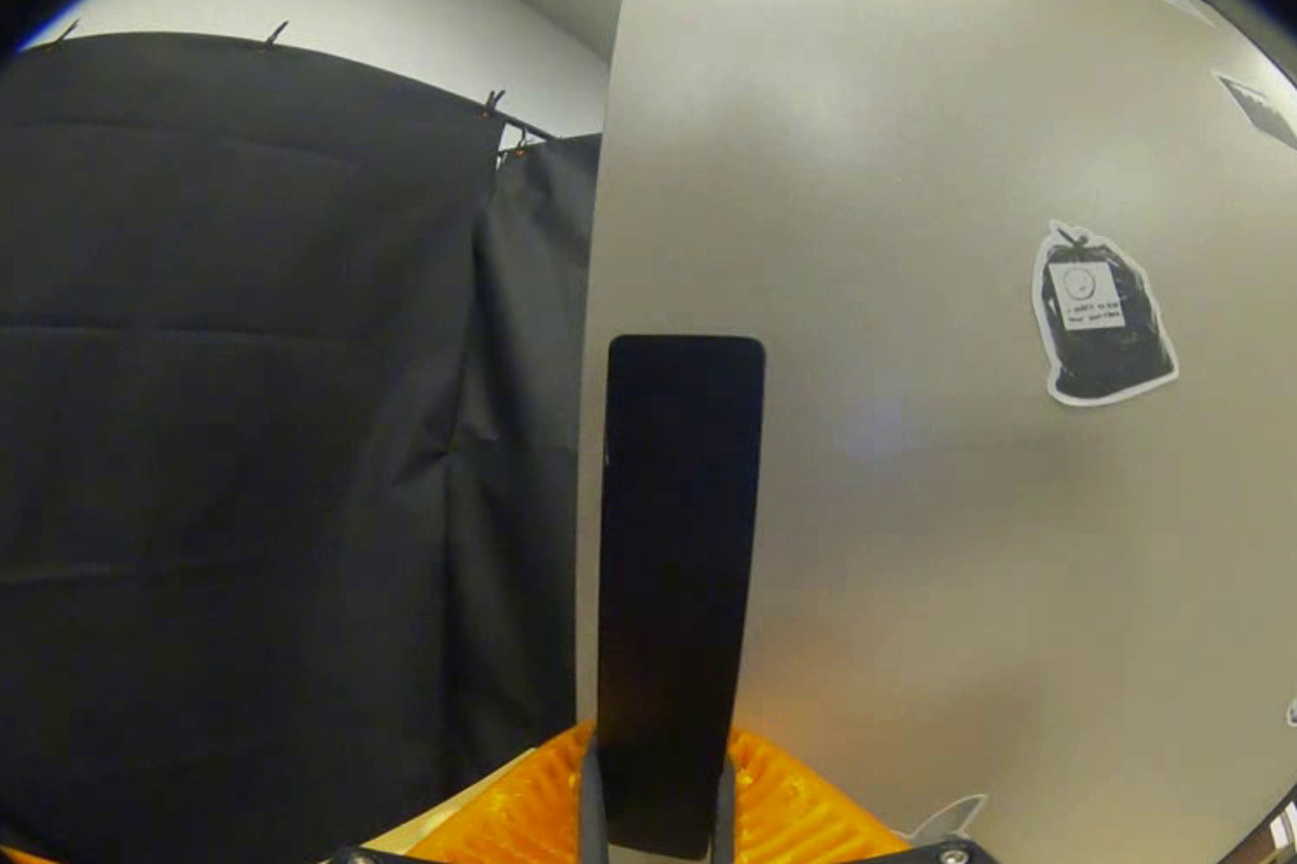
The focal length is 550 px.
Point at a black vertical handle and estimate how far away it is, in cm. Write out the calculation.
Pixel: (687, 380)
Endpoints: (599, 591), (747, 599)
Size in pixels = √((747 - 599)² + (599 - 591)²) = 148 px
Actual size ≈ 3.3 cm
Depth = focal length · actual size / size in pixels = 550 · 3.3 / 148 = 12.3 cm
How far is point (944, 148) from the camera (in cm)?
11.9
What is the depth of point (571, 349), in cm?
96.8
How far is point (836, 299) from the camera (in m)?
0.138
